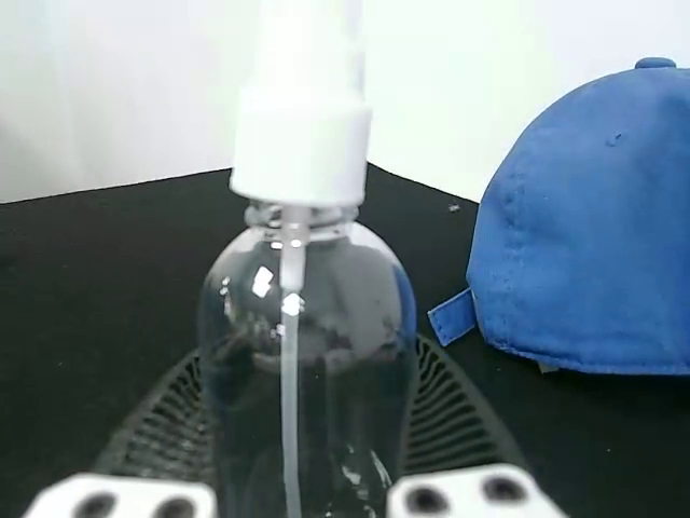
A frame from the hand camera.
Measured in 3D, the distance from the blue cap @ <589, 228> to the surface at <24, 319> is 23 centimetres.
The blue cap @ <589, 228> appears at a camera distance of 19 centimetres.
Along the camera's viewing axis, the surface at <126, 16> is 73 centimetres out.
